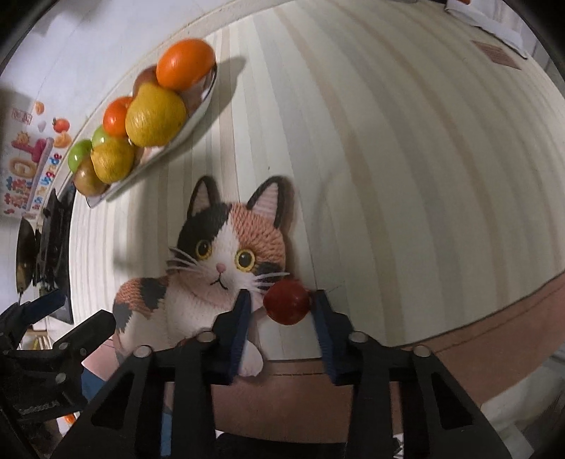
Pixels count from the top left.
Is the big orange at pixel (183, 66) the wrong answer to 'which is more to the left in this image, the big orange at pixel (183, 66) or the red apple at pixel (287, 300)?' no
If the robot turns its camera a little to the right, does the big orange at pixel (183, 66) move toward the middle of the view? no
